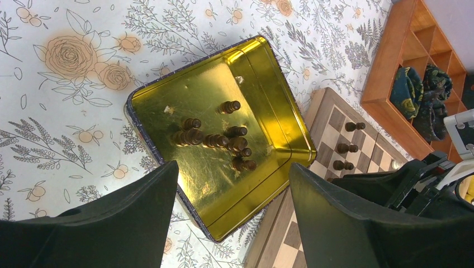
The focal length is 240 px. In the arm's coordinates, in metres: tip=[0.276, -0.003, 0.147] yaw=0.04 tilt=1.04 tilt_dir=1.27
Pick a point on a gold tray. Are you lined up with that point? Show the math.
Gold tray: pixel (224, 194)
Where the gripper would land if lowered straight down: (176, 161)
Gap right in the image ≈ 0.059 m
Gap up in the image ≈ -0.040 m
Image right, in the arm's axes = (cos(yaw), sin(yaw)) = (cos(0.04), sin(0.04)) = (0.999, 0.040)
Image up, in the arm's axes = (-sin(yaw), cos(yaw)) = (-0.040, 0.999)
Move = gap right × image right + gap up × image up = 0.059 × (0.999, 0.040) + (-0.040) × (-0.040, 0.999) = (0.061, -0.038) m
Goal = tip + move = (0.276, -0.003) + (0.061, -0.038) = (0.337, -0.041) m
Distance to move = √(0.061² + (-0.038)²) = 0.072 m
Lined up (within 0.02 m)? 0.072 ≥ 0.02, so no
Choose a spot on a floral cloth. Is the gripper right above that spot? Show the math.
Floral cloth: pixel (86, 48)
Where the gripper would land if lowered straight down: (176, 161)
Gap right in the image ≈ -0.092 m
Gap up in the image ≈ 0.111 m
Image right, in the arm's axes = (cos(yaw), sin(yaw)) = (cos(0.04), sin(0.04)) = (0.999, 0.040)
Image up, in the arm's axes = (-sin(yaw), cos(yaw)) = (-0.040, 0.999)
Move = gap right × image right + gap up × image up = -0.092 × (0.999, 0.040) + 0.111 × (-0.040, 0.999) = (-0.096, 0.107) m
Goal = tip + move = (0.276, -0.003) + (-0.096, 0.107) = (0.180, 0.104) m
Distance to move = √((-0.096)² + 0.107²) = 0.144 m
Lined up (within 0.02 m)? 0.144 ≥ 0.02, so no
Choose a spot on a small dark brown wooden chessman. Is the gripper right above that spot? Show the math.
Small dark brown wooden chessman: pixel (351, 125)
Where the gripper would land if lowered straight down: (176, 161)
Gap right in the image ≈ 0.263 m
Gap up in the image ≈ 0.053 m
Image right, in the arm's axes = (cos(yaw), sin(yaw)) = (cos(0.04), sin(0.04)) = (0.999, 0.040)
Image up, in the arm's axes = (-sin(yaw), cos(yaw)) = (-0.040, 0.999)
Move = gap right × image right + gap up × image up = 0.263 × (0.999, 0.040) + 0.053 × (-0.040, 0.999) = (0.261, 0.063) m
Goal = tip + move = (0.276, -0.003) + (0.261, 0.063) = (0.537, 0.060) m
Distance to move = √(0.261² + 0.063²) = 0.268 m
Lined up (within 0.02 m)? 0.268 ≥ 0.02, so no
